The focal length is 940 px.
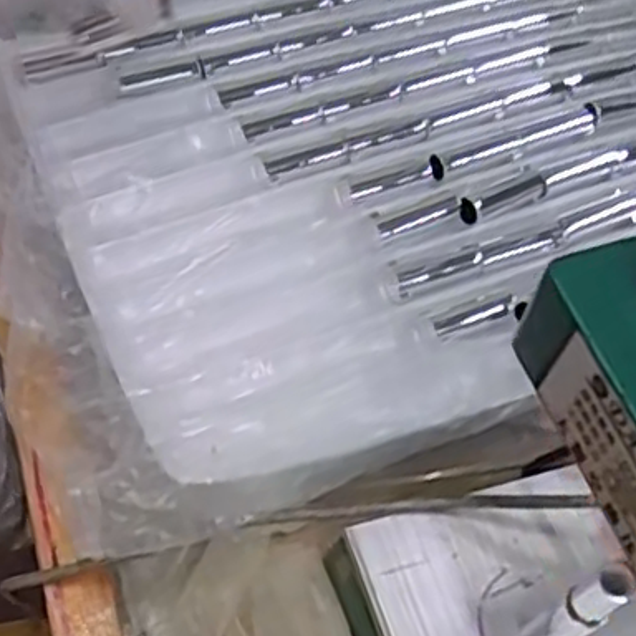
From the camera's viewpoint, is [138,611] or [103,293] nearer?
[138,611]

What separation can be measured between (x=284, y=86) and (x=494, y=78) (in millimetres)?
125

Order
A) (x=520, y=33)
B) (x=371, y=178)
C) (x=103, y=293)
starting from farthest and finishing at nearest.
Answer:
(x=520, y=33) > (x=371, y=178) > (x=103, y=293)

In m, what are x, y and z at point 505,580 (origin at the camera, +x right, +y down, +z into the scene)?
(0.077, 0.108, 0.391)

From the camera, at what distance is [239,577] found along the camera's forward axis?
421 mm

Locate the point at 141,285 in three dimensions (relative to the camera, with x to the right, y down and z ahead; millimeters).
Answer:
(-87, -16, 460)

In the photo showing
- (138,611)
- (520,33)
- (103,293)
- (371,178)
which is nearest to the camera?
(138,611)

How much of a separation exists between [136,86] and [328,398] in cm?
22.8

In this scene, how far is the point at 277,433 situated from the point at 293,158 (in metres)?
0.173

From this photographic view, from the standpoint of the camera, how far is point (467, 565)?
0.394 metres

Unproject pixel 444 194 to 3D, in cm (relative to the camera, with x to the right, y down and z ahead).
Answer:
(6.7, -6.5, 50.4)

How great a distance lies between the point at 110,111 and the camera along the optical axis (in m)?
0.521

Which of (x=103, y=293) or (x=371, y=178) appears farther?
(x=371, y=178)

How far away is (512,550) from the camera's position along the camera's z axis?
398 mm

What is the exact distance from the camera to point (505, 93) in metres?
0.554

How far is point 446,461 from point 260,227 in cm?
15.0

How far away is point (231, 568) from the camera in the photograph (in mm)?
421

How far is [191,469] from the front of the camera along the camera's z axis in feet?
1.253

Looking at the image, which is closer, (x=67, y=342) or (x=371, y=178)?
(x=67, y=342)

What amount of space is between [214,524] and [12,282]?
15.4cm

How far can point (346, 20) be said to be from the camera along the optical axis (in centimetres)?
58.2

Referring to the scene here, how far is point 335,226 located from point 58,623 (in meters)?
0.236

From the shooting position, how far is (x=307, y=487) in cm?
40.2
